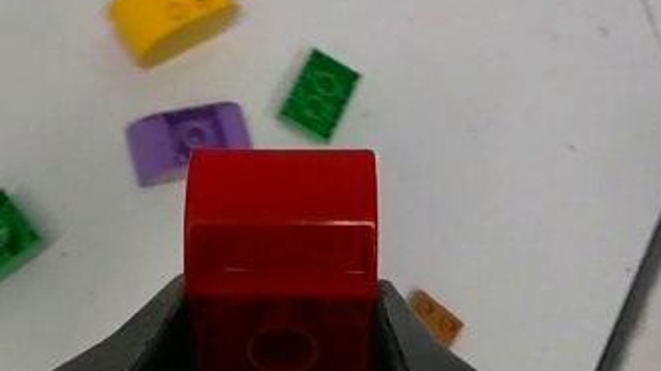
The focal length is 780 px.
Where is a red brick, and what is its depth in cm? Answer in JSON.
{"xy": [282, 234], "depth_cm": 12.2}
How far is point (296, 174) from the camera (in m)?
0.125
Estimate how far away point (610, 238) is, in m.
0.483
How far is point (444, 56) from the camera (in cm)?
48.2
